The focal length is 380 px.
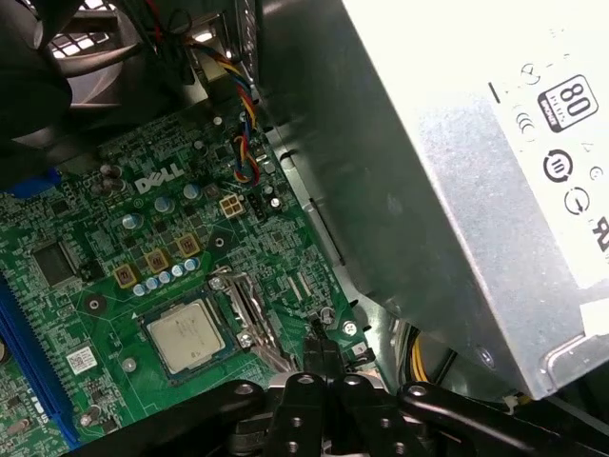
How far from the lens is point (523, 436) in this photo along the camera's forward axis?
0.08 m

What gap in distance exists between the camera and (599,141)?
0.08 metres

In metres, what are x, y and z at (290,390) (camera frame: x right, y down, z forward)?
(-0.003, 0.042, 0.102)

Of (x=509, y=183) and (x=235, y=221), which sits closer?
(x=509, y=183)

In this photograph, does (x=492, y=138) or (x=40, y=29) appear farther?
(x=40, y=29)

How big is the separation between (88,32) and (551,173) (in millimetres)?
152

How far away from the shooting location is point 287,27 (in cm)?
11.2

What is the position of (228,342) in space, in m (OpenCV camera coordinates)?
(-0.041, 0.059, 0.207)

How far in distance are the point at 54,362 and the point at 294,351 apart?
5.11 inches

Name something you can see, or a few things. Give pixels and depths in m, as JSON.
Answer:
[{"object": "grey power supply", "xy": [457, 190], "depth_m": 0.075}]

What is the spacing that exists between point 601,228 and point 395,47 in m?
0.06

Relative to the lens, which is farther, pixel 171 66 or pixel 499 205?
pixel 171 66

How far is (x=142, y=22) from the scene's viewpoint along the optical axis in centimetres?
10.5

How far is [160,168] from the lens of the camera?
0.21 metres

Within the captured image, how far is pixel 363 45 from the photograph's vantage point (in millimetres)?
73

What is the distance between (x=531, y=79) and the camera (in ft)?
0.25

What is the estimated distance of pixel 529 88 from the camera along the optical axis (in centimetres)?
7.6

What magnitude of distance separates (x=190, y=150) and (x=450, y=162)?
165 mm
